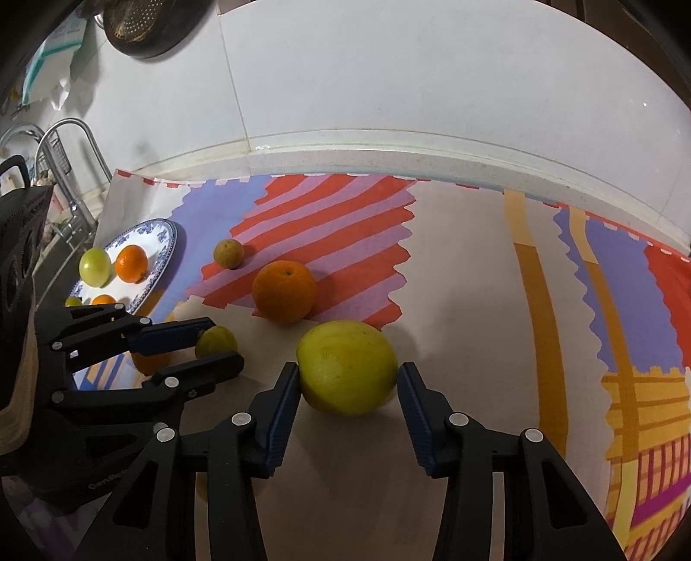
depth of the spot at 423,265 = 20 centimetres
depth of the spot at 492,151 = 22 centimetres
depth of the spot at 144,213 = 33 centimetres
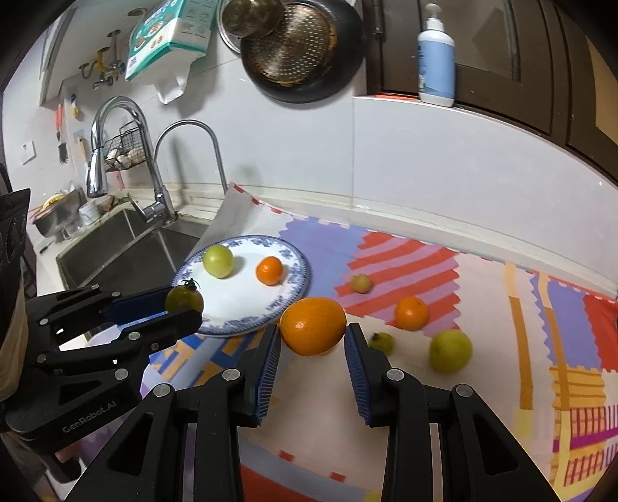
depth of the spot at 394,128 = 32 centimetres
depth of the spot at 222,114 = 42 centimetres
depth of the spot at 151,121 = 51 centimetres
